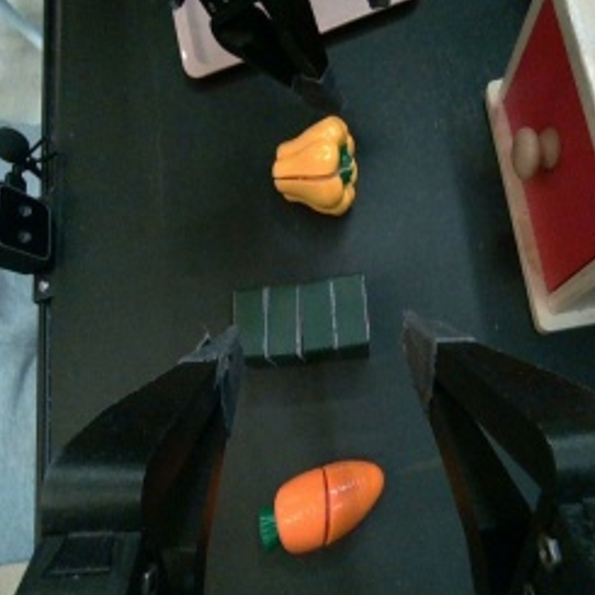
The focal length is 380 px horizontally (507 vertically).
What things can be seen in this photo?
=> There is a toy yellow-orange pepper, a toy carrot, a dark green block, a wooden box with a red front and a round knob, a pale tray, and black robot grippers on a dark table.
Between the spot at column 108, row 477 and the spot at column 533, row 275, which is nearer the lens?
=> The spot at column 108, row 477.
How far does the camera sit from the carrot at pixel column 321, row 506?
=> 228 mm.
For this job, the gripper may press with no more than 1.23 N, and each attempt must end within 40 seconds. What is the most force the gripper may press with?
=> The gripper may press with no more than 1.23 N.
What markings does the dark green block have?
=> It has pale lines running across it that split it into four sections.
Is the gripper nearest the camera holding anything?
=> No, its jaws are open and it isn't holding anything.
